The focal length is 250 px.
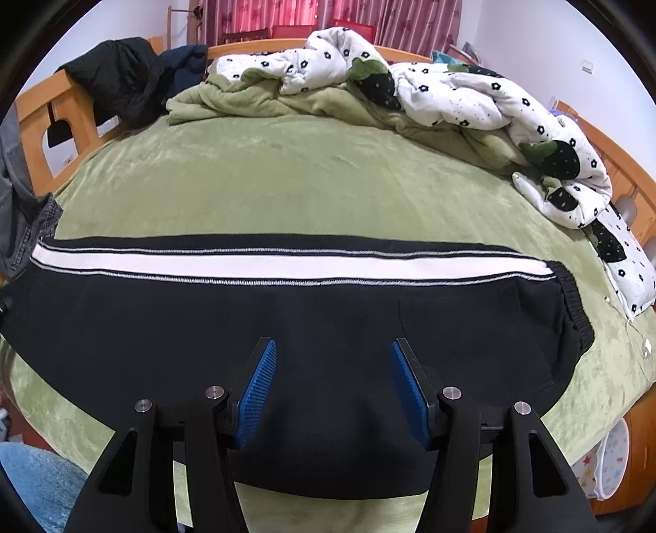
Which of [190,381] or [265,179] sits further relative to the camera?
[265,179]

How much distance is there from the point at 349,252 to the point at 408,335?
4.55 inches

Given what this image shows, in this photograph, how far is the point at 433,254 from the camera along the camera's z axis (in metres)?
0.300

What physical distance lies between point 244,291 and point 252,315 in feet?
0.094

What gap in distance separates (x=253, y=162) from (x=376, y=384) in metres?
0.440

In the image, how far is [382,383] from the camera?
0.688ft

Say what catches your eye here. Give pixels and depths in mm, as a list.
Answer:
- green bed sheet (287,185): 399 mm

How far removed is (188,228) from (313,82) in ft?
1.824

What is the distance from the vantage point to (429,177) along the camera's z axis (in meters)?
0.477

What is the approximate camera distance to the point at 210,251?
0.881 feet

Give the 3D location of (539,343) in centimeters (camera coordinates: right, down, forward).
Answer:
(25.7, 7.9, 22.9)

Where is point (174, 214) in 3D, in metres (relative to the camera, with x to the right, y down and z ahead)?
(-0.251, -0.104, 0.336)

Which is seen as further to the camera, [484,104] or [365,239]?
[484,104]

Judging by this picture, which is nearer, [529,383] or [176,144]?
[529,383]

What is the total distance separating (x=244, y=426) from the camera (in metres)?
0.068

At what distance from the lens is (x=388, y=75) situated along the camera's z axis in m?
0.522

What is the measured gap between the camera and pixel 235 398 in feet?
0.243

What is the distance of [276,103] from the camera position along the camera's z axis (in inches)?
23.84
